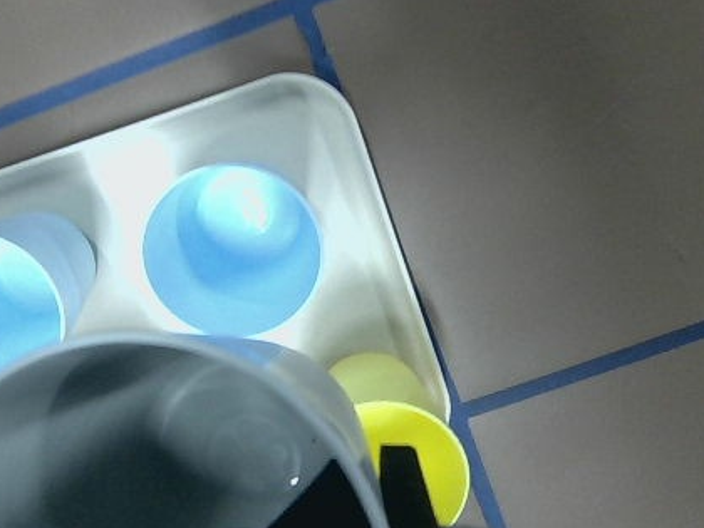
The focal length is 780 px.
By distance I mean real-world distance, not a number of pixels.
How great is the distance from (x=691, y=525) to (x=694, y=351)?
0.11 meters

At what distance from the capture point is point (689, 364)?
438mm

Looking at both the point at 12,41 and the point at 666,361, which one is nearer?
the point at 12,41

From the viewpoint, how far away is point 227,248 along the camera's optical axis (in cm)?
38.7

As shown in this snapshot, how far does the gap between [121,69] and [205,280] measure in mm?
116

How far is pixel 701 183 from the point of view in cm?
41.1

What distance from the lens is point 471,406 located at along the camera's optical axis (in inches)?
17.29

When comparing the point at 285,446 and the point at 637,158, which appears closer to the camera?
the point at 285,446

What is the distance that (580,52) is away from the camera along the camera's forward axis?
39.0cm

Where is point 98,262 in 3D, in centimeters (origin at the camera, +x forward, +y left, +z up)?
(40.2, 13.4, 0.1)

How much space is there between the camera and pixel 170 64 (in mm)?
380

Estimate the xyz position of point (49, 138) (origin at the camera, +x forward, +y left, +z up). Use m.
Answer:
(0.386, 0.155, 0.064)

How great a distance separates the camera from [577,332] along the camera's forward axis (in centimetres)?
43.1

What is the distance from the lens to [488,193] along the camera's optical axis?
0.41 metres

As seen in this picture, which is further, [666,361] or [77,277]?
[666,361]

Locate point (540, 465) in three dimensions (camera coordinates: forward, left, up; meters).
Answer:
(0.451, -0.105, -0.112)

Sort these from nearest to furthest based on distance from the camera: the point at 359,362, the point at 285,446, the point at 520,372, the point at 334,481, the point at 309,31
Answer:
1. the point at 334,481
2. the point at 285,446
3. the point at 309,31
4. the point at 359,362
5. the point at 520,372

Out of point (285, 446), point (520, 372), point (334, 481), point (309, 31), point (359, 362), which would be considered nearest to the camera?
point (334, 481)

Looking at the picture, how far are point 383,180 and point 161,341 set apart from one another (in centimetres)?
25.6

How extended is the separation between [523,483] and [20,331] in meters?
0.28

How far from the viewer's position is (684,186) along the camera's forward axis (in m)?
0.41

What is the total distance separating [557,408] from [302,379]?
0.31 m

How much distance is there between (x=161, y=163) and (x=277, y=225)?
0.07 m
